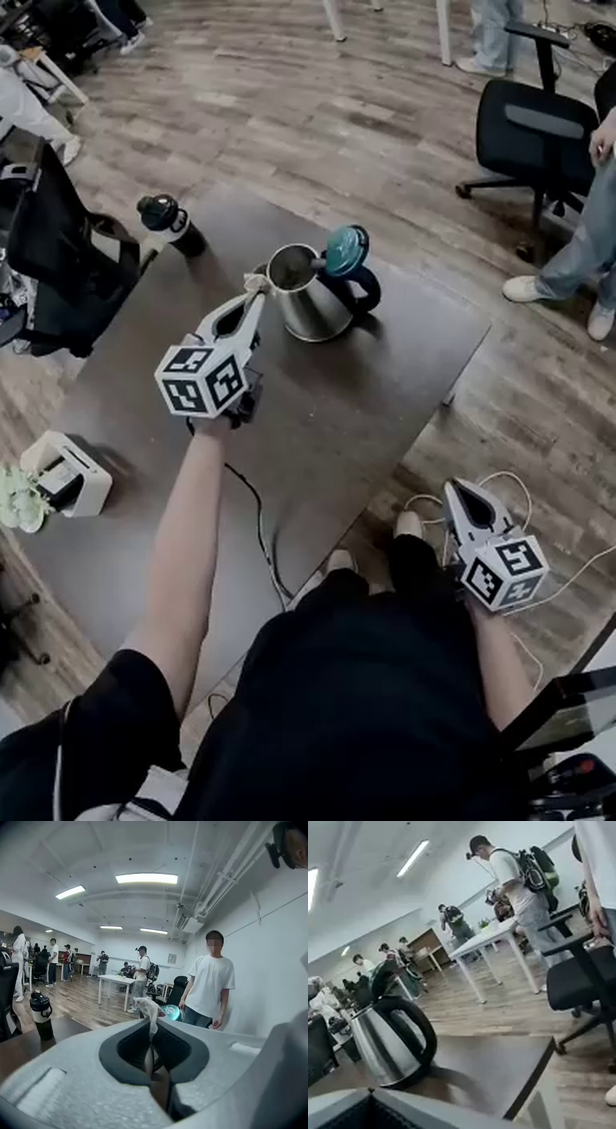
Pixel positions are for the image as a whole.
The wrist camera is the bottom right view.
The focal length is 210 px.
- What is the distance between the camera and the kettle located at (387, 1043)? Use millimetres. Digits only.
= 441
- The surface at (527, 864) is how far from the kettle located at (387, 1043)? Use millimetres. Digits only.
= 1937
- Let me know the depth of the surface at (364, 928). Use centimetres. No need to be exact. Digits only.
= 496
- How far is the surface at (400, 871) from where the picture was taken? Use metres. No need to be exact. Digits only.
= 4.87
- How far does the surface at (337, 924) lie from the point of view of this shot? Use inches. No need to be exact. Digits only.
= 176
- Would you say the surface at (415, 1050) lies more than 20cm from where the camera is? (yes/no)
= Yes.
